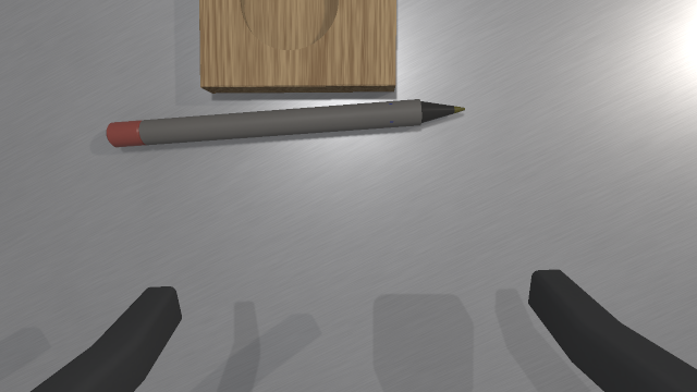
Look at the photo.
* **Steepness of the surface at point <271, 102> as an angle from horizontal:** 0 degrees
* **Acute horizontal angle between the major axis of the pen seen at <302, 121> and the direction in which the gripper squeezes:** 1 degree
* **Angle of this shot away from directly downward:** 4 degrees
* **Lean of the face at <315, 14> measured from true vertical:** 90 degrees
